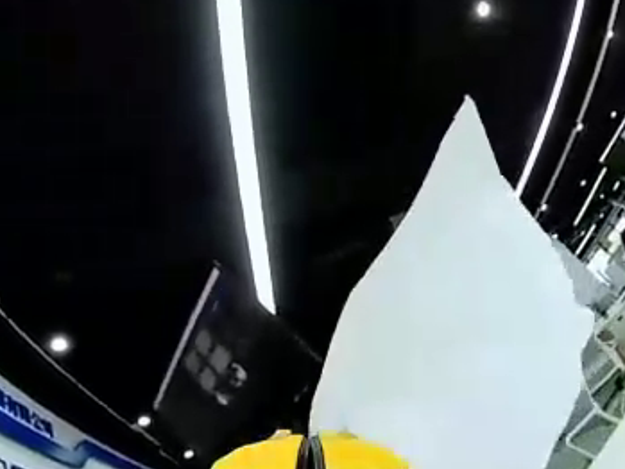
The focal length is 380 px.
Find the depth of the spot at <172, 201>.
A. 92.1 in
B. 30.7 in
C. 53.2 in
A. 92.1 in
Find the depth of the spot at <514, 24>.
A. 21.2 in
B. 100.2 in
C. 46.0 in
B. 100.2 in
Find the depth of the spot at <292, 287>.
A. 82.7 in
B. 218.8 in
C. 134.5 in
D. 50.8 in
C. 134.5 in
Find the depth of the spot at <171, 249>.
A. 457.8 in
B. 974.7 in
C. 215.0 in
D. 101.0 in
D. 101.0 in
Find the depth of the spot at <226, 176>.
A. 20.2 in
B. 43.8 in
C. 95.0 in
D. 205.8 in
C. 95.0 in
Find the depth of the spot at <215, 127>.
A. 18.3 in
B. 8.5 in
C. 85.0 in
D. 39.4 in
C. 85.0 in
